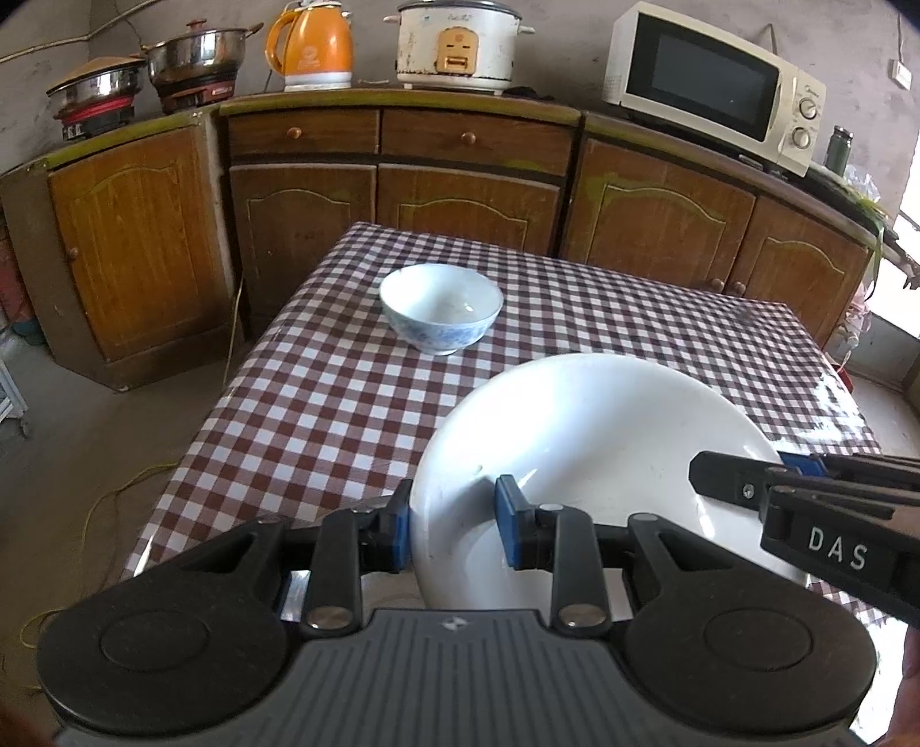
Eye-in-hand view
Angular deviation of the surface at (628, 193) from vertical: 1 deg
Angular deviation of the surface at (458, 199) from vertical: 2 deg
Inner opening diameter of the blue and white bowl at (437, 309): 12.0 centimetres
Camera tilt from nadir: 50 deg
